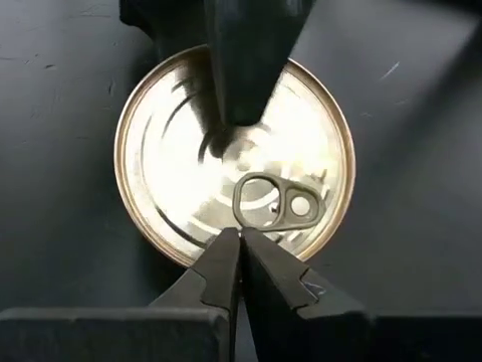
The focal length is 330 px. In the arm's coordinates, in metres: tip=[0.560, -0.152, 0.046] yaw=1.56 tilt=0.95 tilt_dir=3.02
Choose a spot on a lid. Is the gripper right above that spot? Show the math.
Lid: at (185, 157)
Where the gripper would land: (219, 277)
Error right in the image ≈ -0.020 m
Error up in the image ≈ 0.032 m
Image right, in the arm's axes = (cos(yaw), sin(yaw)) = (cos(1.56), sin(1.56)) = (0.011, 1.000)
Image up, in the arm's axes = (-sin(yaw), cos(yaw)) = (-1.000, 0.011)
Move = error right * image right + error up * image up = -0.020 * (0.011, 1.000) + 0.032 * (-1.000, 0.011) = (-0.032, -0.020) m
Goal = tip + move = (0.560, -0.152) + (-0.032, -0.020) = (0.528, -0.172) m
Distance to move = sqrt((-0.032)^2 + (-0.020)^2) = 0.038 m
Lined up (within 0.02 m)? 0.038 >= 0.02, so no
